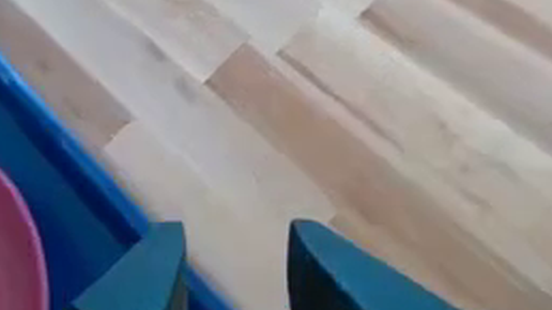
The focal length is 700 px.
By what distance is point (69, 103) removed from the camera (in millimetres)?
455

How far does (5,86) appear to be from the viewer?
0.451 meters

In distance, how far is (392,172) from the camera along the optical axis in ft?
1.292

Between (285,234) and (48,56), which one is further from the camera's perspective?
(48,56)

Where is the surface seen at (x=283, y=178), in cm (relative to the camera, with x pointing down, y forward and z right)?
(1.3, 40.5, 0.3)

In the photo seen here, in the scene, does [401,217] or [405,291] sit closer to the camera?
[405,291]

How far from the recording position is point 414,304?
8.0 cm

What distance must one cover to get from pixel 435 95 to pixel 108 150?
0.655 feet

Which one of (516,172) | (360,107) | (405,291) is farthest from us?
(360,107)

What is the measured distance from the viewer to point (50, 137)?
43.2cm

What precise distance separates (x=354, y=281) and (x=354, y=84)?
1.117 ft

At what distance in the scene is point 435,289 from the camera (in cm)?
36.8

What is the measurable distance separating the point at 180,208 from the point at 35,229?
8.5cm

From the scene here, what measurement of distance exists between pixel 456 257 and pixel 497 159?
5.7cm

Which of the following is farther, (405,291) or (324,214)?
(324,214)

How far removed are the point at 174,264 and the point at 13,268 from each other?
351 millimetres

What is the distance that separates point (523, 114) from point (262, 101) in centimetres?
14.4

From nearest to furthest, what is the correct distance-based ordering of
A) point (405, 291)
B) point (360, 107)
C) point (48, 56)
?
point (405, 291) < point (360, 107) < point (48, 56)

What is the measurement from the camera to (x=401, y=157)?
15.60 inches

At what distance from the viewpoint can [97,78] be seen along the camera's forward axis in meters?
0.457

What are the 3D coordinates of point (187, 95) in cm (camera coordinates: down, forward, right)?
(-3.8, 43.8, -5.7)

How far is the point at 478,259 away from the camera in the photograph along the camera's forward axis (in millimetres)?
369

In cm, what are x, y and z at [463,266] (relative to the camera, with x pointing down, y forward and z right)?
(5.6, 36.9, 9.2)
